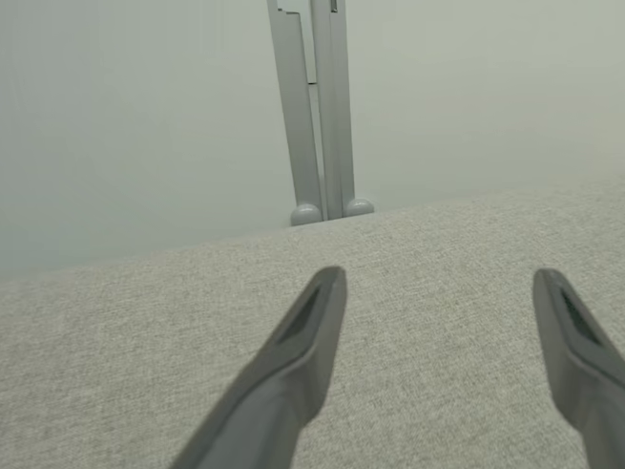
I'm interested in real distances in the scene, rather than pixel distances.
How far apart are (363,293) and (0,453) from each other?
0.480ft

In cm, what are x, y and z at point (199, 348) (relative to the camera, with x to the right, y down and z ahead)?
(-4.6, 4.8, 20.9)

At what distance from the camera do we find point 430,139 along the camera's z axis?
2.007 ft

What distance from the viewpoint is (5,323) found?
9.74 inches

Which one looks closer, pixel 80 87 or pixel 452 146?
pixel 80 87

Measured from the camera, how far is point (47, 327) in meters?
0.239

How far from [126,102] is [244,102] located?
0.116 meters

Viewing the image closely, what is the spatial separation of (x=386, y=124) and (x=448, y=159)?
10.7cm

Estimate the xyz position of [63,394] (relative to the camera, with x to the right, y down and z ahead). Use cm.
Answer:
(-9.2, 6.1, 19.5)

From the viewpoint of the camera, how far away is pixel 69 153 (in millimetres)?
552

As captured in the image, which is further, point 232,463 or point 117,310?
point 117,310

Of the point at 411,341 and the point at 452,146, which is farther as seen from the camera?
the point at 452,146

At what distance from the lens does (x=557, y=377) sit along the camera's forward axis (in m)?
0.078

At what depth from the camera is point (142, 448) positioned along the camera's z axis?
167 millimetres

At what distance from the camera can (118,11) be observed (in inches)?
19.78

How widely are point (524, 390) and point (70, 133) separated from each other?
524mm

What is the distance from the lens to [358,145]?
0.599m
